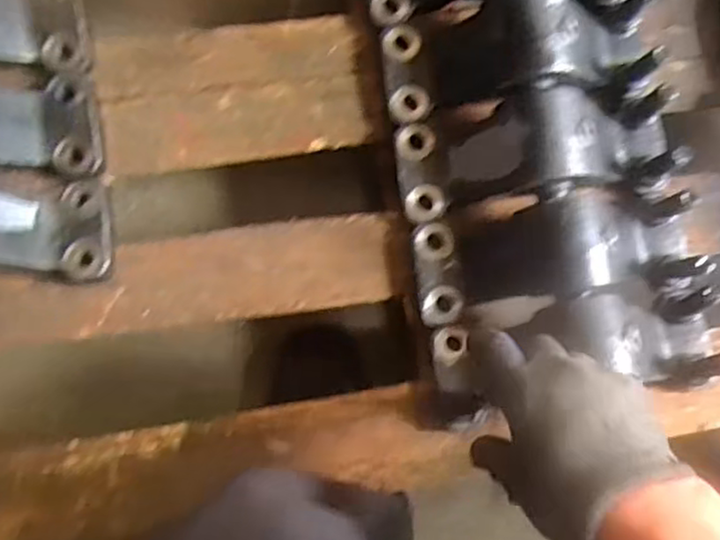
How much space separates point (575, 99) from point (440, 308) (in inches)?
7.61

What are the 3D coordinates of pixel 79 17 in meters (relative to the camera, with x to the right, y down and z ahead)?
(-0.228, -0.208, 0.599)

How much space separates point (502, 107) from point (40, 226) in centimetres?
36.7

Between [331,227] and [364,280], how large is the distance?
0.168ft

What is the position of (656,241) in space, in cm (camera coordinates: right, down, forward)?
(24.7, -2.3, 55.9)

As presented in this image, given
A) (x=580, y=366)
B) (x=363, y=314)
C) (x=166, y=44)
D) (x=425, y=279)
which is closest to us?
(x=580, y=366)

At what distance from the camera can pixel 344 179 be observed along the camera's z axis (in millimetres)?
813

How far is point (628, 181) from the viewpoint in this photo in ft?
1.86

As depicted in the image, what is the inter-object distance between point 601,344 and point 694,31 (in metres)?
0.31

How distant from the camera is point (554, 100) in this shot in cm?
51.0

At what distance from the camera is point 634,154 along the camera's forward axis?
566mm

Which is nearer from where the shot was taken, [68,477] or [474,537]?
[68,477]

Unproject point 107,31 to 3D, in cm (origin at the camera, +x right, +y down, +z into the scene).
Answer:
(-20.7, -19.9, 60.2)

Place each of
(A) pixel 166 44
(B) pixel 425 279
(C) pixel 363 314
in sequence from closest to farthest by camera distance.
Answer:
(B) pixel 425 279 → (A) pixel 166 44 → (C) pixel 363 314

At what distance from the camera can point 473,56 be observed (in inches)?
22.28

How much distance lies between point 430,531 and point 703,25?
53.8 centimetres

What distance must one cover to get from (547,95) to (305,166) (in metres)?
0.34

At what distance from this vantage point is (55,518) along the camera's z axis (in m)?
0.56

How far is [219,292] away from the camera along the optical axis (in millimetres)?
574

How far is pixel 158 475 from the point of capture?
565 mm

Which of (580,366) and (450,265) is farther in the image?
(450,265)

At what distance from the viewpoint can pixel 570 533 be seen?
35.4 cm

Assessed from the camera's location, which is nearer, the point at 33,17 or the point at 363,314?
the point at 33,17
